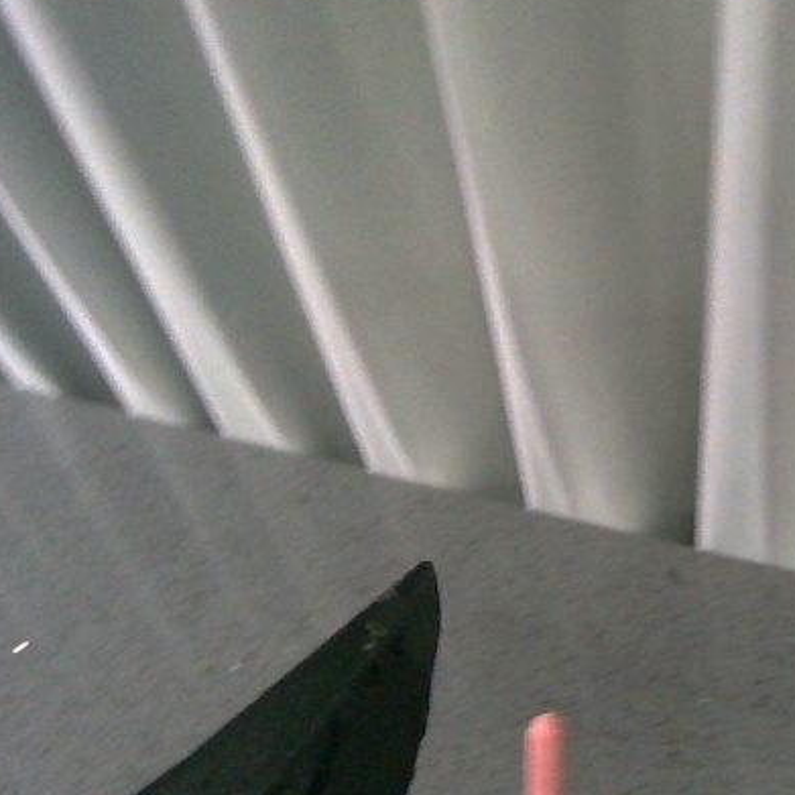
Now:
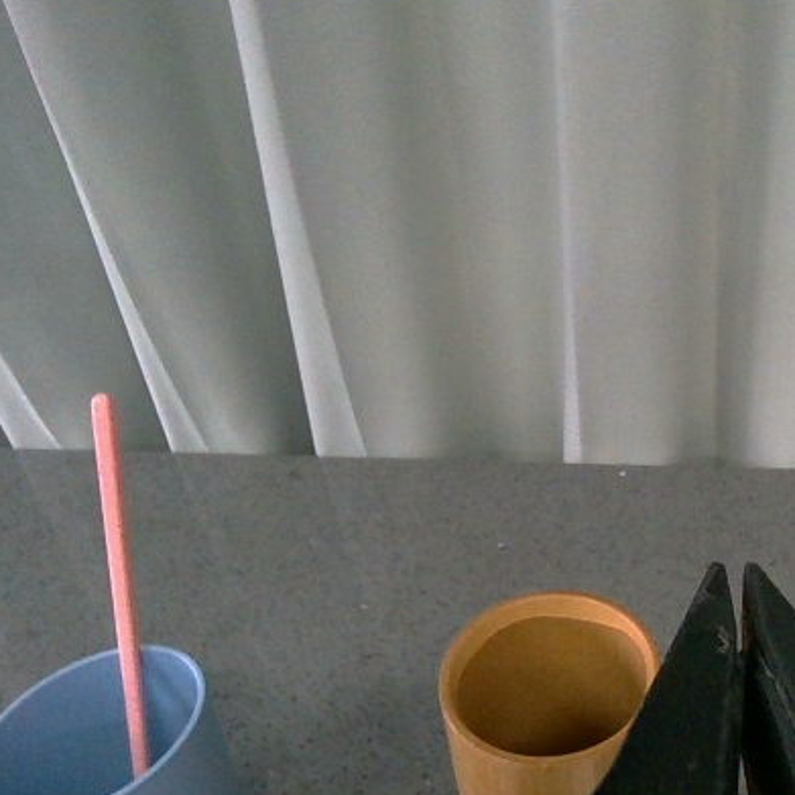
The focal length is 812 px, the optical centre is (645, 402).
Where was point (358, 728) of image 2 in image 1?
out of view
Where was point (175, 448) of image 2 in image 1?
[536, 505]
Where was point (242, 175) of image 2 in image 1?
[667, 194]
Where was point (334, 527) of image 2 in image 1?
[735, 681]
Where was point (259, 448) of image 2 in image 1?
[630, 521]
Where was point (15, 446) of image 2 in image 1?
[372, 468]
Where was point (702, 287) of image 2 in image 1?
out of view
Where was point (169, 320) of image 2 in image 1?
[554, 374]
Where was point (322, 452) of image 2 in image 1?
[708, 544]
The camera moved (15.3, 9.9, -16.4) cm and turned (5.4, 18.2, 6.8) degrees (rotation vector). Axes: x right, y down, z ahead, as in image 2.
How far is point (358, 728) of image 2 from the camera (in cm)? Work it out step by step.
Match in image 1: out of view, so can't triangulate
Estimated depth ≈ 42.7 cm
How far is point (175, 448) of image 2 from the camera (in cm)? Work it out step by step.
Match in image 1: (536, 505)
Lens distortion: small
With the camera's turn undone = (536, 505) rotated by (-5.4, -18.2, -6.8) degrees = (267, 629)
Shift in y = 629 − 448 = 181 px
Pixels from centre = 629 − 402 = 227 px
Depth = (focal length × move down − pixels from centre × move ahead) / shift = (812 × 9.9 − 227 × (-16.4)) / 181 = (8038.8 − (-3722.8)) / 181 = 11761.6 / 181 = 65.0 cm
